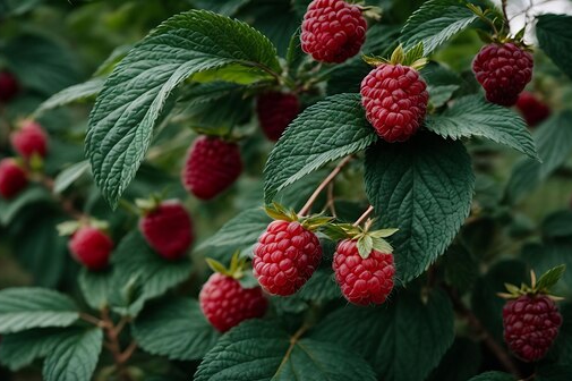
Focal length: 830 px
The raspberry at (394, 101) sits 0.225 m from the camera.
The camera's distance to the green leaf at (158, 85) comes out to 0.236 m.
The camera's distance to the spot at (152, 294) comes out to 0.316 m.
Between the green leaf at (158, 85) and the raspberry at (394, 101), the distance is 0.066 m.
